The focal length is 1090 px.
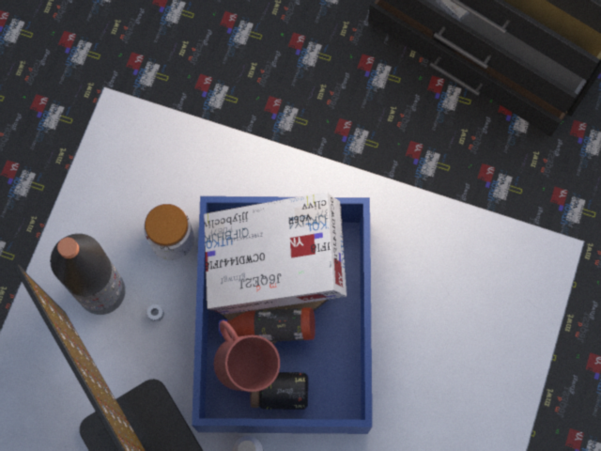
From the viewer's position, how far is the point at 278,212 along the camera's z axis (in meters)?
1.855

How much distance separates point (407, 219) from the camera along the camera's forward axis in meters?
2.036

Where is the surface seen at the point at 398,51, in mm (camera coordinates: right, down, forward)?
(281, -499, 3121)

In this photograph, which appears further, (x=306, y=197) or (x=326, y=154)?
(x=326, y=154)

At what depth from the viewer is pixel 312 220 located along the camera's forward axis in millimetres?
1827

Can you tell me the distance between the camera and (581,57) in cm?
262.5

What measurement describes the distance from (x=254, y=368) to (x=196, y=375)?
0.109 metres

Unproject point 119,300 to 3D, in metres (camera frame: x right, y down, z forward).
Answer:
(-0.326, 0.135, 1.966)

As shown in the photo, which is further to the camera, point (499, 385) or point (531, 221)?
point (531, 221)

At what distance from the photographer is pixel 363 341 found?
1.873 meters

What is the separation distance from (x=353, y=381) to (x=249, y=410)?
0.632 ft

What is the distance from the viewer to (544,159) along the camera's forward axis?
3031 mm

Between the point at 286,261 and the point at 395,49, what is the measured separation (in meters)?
1.445

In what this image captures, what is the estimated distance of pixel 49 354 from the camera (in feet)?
6.437

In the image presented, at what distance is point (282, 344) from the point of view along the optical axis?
1.966 metres

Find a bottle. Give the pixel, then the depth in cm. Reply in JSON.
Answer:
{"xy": [275, 324], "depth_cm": 188.4}

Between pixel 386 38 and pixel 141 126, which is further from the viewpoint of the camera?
pixel 386 38

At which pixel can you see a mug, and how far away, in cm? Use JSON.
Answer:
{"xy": [245, 361], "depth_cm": 188.0}

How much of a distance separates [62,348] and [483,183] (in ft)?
5.627
